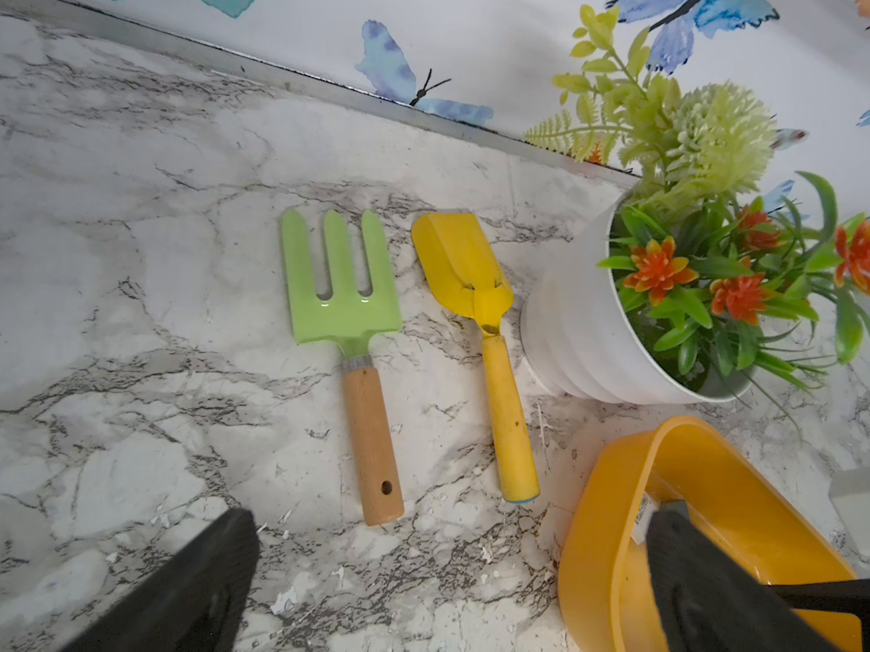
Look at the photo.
Operator: To grab the green fork at (x=347, y=316), do I steer left or right?
Robot: left
Operator: fingertips—the yellow shovel at (x=461, y=266) distance (cm)?
Robot: 21
Operator: If I'm looking through this camera, how far away is the green fork at (x=347, y=316) (cm)?
Robot: 27
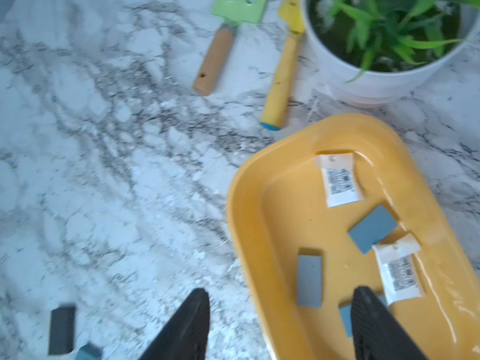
Operator: To grab the blue-grey eraser at (x=376, y=226), do I steer left or right?
Robot: right
Operator: fingertips—the blue eraser at (x=90, y=354) distance (cm)?
Robot: 33
Operator: If I'm looking through this camera, how far away is the blue-grey eraser at (x=376, y=226) (cm)?
Robot: 26
